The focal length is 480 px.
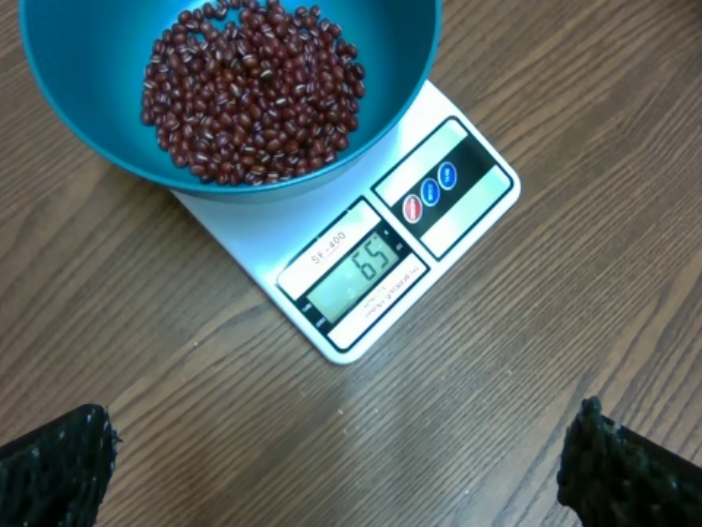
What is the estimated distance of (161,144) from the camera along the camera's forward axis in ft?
0.77

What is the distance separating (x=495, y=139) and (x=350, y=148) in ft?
0.35

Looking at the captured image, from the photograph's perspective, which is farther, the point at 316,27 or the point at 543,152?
the point at 543,152

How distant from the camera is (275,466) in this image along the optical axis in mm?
250

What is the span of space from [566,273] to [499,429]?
10.1cm

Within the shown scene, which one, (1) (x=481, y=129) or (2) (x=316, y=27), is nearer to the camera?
(2) (x=316, y=27)

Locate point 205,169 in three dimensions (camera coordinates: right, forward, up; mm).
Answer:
(-72, 233, 46)

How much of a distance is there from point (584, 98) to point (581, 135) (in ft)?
0.09

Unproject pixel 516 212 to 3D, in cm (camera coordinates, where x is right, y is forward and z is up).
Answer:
(10.1, 29.0, 3.1)

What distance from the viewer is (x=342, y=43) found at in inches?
10.07

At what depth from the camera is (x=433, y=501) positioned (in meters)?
0.25

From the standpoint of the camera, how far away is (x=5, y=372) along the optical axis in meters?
0.25

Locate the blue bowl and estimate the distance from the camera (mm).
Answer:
(228, 90), 239 mm

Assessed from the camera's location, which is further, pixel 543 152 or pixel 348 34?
pixel 543 152

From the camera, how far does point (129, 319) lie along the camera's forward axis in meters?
0.26

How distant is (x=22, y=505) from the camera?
0.07 m

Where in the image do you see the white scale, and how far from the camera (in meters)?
[360, 264], 0.258 meters

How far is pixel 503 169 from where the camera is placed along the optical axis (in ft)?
0.91

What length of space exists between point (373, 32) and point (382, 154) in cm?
6.3
